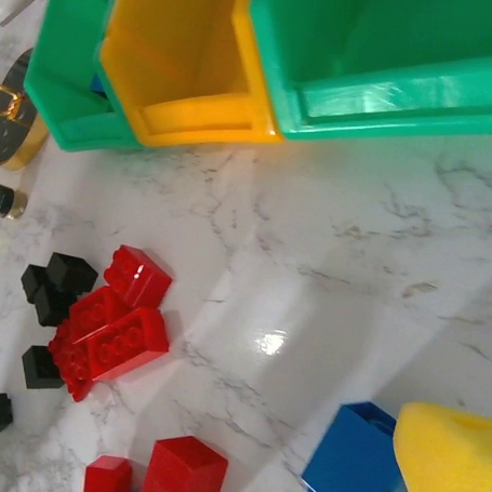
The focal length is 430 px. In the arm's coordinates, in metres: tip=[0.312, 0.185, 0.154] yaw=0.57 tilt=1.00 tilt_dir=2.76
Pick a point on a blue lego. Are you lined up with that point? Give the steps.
Blue lego: at (350, 474)
Going straight down, the gripper lands at: (373, 413)
Error right in the image: about -0.012 m
Error up in the image: about -0.024 m
Image right, in the arm's axes = (cos(yaw), sin(yaw)) = (cos(0.57), sin(0.57)) = (0.842, 0.540)
Image up, in the arm's axes = (-sin(yaw), cos(yaw)) = (-0.540, 0.842)
Move = error right * image right + error up * image up = -0.012 * (0.842, 0.540) + (-0.024) * (-0.540, 0.842) = (0.003, -0.027) m
New position = tip + move = (0.312, 0.185) + (0.003, -0.027) = (0.315, 0.158) m
Distance to move = sqrt(0.003^2 + (-0.027)^2) = 0.027 m
Lined up (within 0.02 m)? 0.027 >= 0.02, so no
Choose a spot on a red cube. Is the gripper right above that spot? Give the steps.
Red cube: at (185, 476)
Going straight down, the gripper lands at: (373, 413)
Error right in the image: about -0.102 m
Error up in the image: about -0.033 m
Image right, in the arm's axes = (cos(yaw), sin(yaw)) = (cos(0.57), sin(0.57)) = (0.842, 0.540)
Image up, in the arm's axes = (-sin(yaw), cos(yaw)) = (-0.540, 0.842)
Move = error right * image right + error up * image up = -0.102 * (0.842, 0.540) + (-0.033) * (-0.540, 0.842) = (-0.068, -0.083) m
New position = tip + move = (0.312, 0.185) + (-0.068, -0.083) = (0.244, 0.102) m
Distance to move = sqrt((-0.068)^2 + (-0.083)^2) = 0.107 m
Lined up (within 0.02 m)? 0.107 >= 0.02, so no
